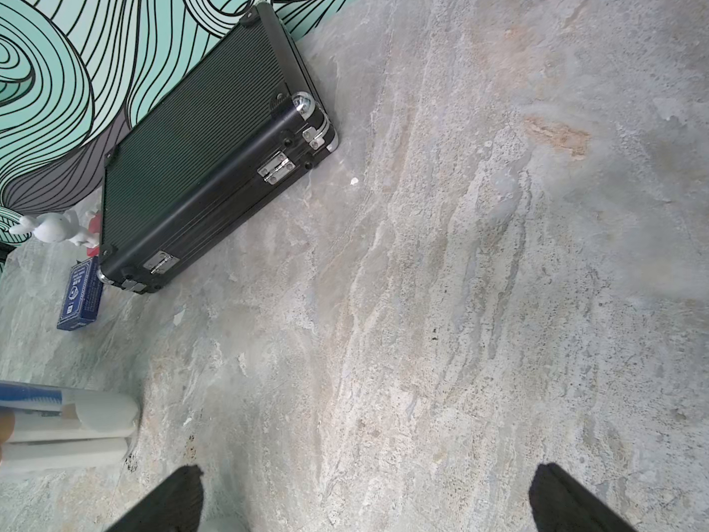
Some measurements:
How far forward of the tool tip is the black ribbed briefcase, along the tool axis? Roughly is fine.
About 301 mm, forward only.

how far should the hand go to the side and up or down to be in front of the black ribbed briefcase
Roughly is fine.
123 mm left and 72 mm up, roughly.

